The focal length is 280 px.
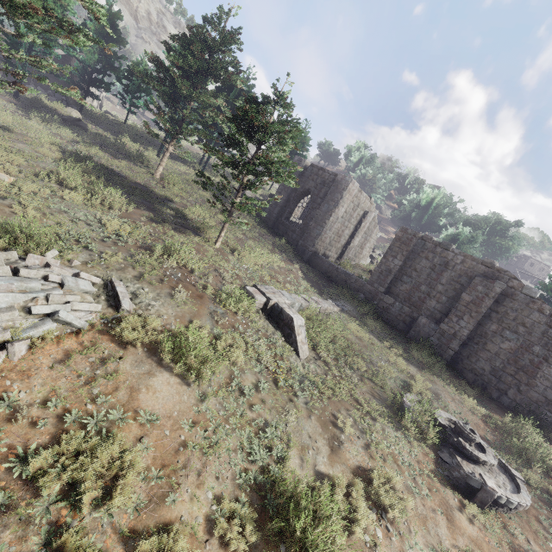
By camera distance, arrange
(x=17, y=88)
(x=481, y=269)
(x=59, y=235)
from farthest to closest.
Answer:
1. (x=481, y=269)
2. (x=17, y=88)
3. (x=59, y=235)

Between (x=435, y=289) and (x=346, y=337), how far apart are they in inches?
283

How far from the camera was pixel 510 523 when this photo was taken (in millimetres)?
7480

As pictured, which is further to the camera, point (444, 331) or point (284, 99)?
point (444, 331)

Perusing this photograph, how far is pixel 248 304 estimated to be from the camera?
984cm

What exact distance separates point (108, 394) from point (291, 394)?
4.87 metres

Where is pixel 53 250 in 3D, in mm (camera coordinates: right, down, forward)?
(-6013, -689, 7473)

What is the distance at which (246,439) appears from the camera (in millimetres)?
5945

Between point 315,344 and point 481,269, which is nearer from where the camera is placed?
point 315,344

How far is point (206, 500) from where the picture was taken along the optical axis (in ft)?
15.3

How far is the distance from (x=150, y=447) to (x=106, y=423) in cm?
88

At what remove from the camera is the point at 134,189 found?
15.2 metres

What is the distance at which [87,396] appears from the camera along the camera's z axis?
16.5 ft

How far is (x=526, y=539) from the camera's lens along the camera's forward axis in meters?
7.24

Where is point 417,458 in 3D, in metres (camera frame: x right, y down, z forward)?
(4.22, 5.43, 8.21)

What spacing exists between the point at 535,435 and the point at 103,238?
63.4 feet

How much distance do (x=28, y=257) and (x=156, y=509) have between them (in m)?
6.22

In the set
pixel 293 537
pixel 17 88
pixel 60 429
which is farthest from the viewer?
pixel 17 88

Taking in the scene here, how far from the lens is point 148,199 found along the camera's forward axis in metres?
14.8

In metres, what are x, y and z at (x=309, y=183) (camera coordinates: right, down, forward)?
(2.67, -7.46, 22.20)

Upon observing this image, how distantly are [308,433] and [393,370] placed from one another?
619 cm

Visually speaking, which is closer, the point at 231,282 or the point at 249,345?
the point at 249,345

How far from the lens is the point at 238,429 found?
6078 millimetres
